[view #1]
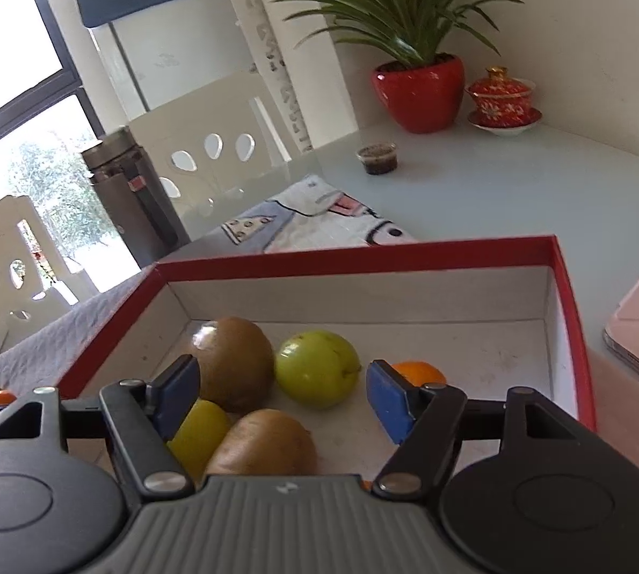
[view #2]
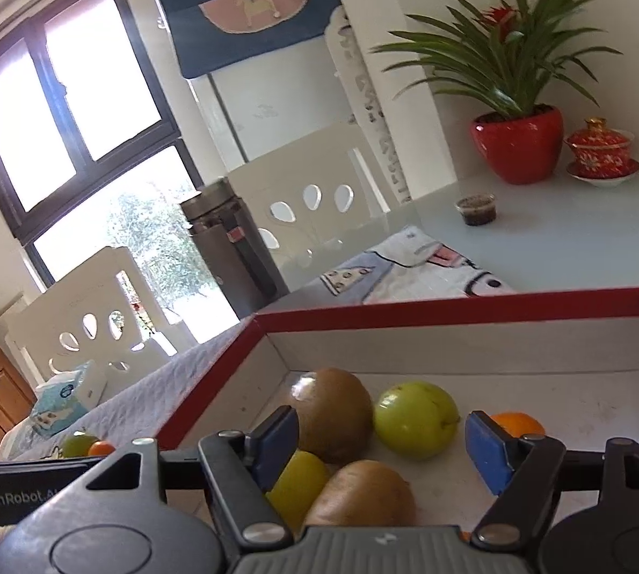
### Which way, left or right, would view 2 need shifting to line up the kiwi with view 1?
left

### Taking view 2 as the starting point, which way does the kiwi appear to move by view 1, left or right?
left

